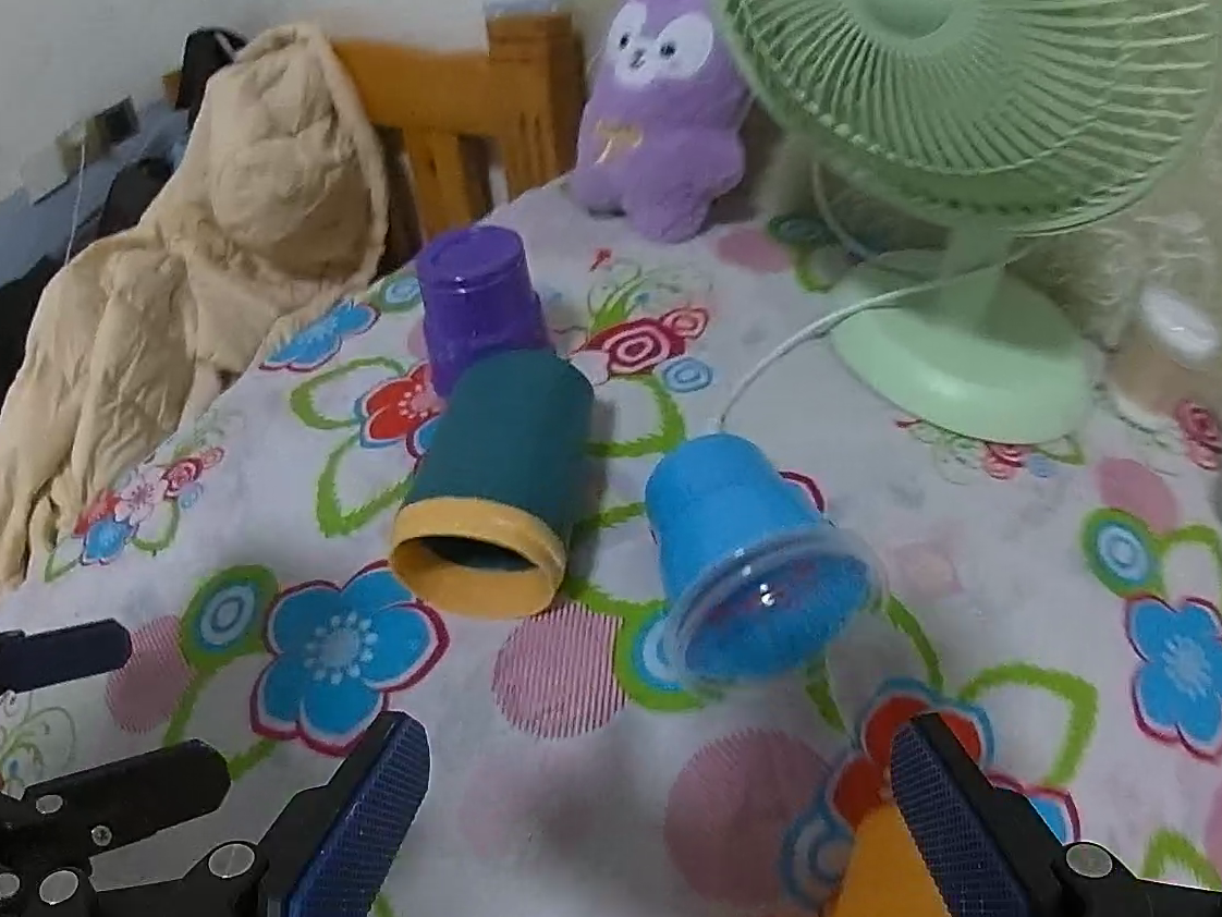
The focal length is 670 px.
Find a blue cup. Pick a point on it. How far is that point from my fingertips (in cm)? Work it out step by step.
Where the fingertips would meet: at (665, 725), depth ≈ 12.9 cm
Blue cup: at (752, 549), depth ≈ 19.6 cm
Forward = object depth - fingertip depth = 19.6 - 12.9 = 6.7 cm
Right of the fingertips ≈ 2.6 cm
Down from the fingertips ≈ -3.4 cm
Straight-line distance = sqrt(forward^2 + right^2 + down^2) = sqrt(6.7^2 + 2.6^2 + (-3.4)^2) = 8.0 cm
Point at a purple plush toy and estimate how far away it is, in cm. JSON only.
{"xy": [664, 92], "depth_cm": 35.4}
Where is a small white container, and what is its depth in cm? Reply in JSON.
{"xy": [1171, 342], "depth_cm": 28.1}
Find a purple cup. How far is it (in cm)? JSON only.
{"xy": [479, 315], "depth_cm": 28.4}
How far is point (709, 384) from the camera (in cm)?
33.8
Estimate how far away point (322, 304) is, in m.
0.621
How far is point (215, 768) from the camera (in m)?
0.128
